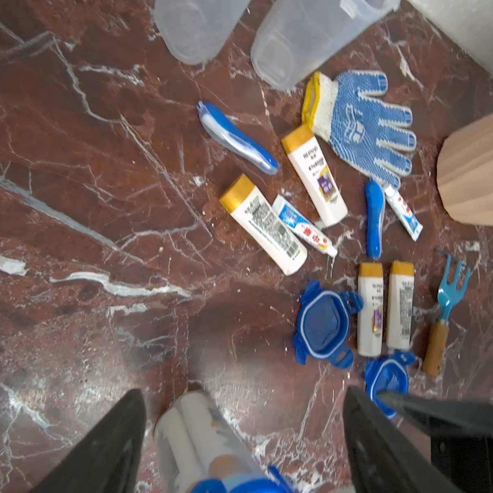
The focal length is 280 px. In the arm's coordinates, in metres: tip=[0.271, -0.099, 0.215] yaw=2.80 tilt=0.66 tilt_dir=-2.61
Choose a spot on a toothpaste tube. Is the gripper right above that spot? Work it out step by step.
Toothpaste tube: at (309, 233)
Spot straight below the gripper: (152, 304)
Error right in the picture: about 0.185 m
Error up in the picture: about 0.070 m
Picture right, in the arm's axes = (cos(yaw), sin(yaw)) = (cos(2.80), sin(2.80)) = (-0.942, 0.335)
Picture up, in the arm's axes = (-sin(yaw), cos(yaw)) = (-0.335, -0.942)
Move = error right * picture right + error up * picture up = 0.185 * (-0.942, 0.335) + 0.070 * (-0.335, -0.942) = (-0.198, -0.004) m
Target = tip + move = (0.271, -0.099) + (-0.198, -0.004) = (0.073, -0.103) m
Distance to move = sqrt((-0.198)^2 + (-0.004)^2) = 0.198 m
Lined up (within 0.02 m)? 0.198 >= 0.02, so no
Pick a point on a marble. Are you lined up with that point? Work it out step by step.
Marble: at (60, 276)
Spot straight below the gripper: (152, 304)
Error right in the picture: about -0.079 m
Error up in the picture: about 0.030 m
Picture right, in the arm's axes = (cos(yaw), sin(yaw)) = (cos(2.80), sin(2.80)) = (-0.942, 0.335)
Picture up, in the arm's axes = (-sin(yaw), cos(yaw)) = (-0.335, -0.942)
Move = error right * picture right + error up * picture up = -0.079 * (-0.942, 0.335) + 0.030 * (-0.335, -0.942) = (0.064, -0.055) m
Target = tip + move = (0.271, -0.099) + (0.064, -0.055) = (0.335, -0.154) m
Distance to move = sqrt(0.064^2 + (-0.055)^2) = 0.084 m
Lined up (within 0.02 m)? 0.084 >= 0.02, so no
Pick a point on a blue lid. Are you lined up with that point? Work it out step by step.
Blue lid: at (325, 307)
Spot straight below the gripper: (152, 304)
Error right in the picture: about 0.224 m
Error up in the picture: about -0.020 m
Picture right, in the arm's axes = (cos(yaw), sin(yaw)) = (cos(2.80), sin(2.80)) = (-0.942, 0.335)
Picture up, in the arm's axes = (-sin(yaw), cos(yaw)) = (-0.335, -0.942)
Move = error right * picture right + error up * picture up = 0.224 * (-0.942, 0.335) + (-0.020) * (-0.335, -0.942) = (-0.204, 0.094) m
Target = tip + move = (0.271, -0.099) + (-0.204, 0.094) = (0.067, -0.005) m
Distance to move = sqrt((-0.204)^2 + 0.094^2) = 0.225 m
Lined up (within 0.02 m)? 0.225 >= 0.02, so no
